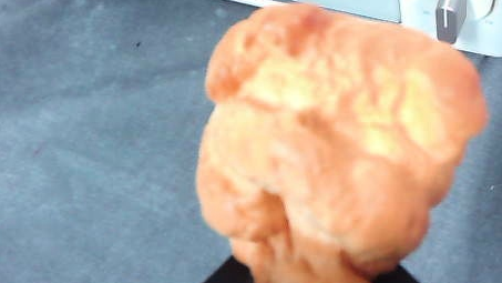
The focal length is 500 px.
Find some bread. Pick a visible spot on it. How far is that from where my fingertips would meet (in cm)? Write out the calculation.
Where the fingertips would meet: at (311, 240), depth ≈ 12.3 cm
Bread: at (345, 119), depth ≈ 8.5 cm
Forward = object depth - fingertip depth = 8.5 - 12.3 = -3.8 cm
Right of the fingertips ≈ 0.5 cm
Down from the fingertips ≈ -3.0 cm
Distance = √(forward² + right² + down²) = √((-3.8)² + 0.5² + (-3.0)²) = 4.9 cm
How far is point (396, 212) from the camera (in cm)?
7.8
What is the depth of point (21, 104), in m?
0.393
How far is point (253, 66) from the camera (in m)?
0.090
